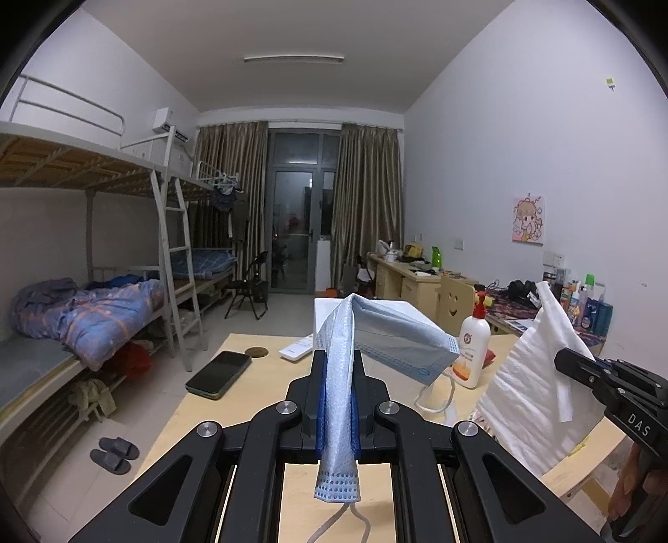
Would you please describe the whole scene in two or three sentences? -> This is a dormitory-style room with metal bunk beds along the left wall, desks along the right, and a glass door between long curtains at the far end. In the foreground, black gripper jaws hold a light blue item with ear loops above a light wooden table, where a dark phone and a pump bottle also sit. On the right, another black gripper holds a white cloth, with part of a person's hand visible beside it.
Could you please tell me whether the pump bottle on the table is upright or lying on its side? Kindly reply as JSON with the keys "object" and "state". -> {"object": "pump bottle", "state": "upright"}
Find the depth of point [359, 102]. Use cm. -> 316 centimetres
So how far away from us is the wooden table near [251, 397] in this picture? Use cm. -> 41 centimetres
Tell which is farther away: the light blue face mask near [393, 338] or the point near [297, 349]. -> the point near [297, 349]
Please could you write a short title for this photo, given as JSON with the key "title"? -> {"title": "Grippers at Work in a Dorm Room"}
Which is the closer of the two, point [381, 234] or the phone near [219, 374]? -> the phone near [219, 374]
